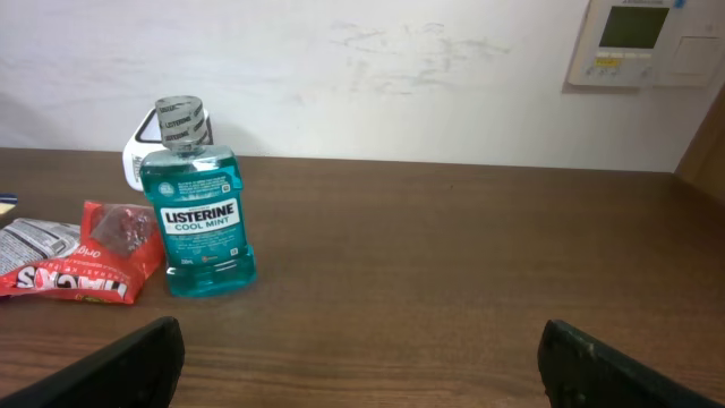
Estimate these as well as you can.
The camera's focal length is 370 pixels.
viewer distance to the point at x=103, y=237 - 34.7 cm
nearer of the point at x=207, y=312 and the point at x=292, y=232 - the point at x=207, y=312
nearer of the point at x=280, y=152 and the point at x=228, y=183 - the point at x=228, y=183
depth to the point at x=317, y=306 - 33.2 cm
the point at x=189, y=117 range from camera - 26.8 cm
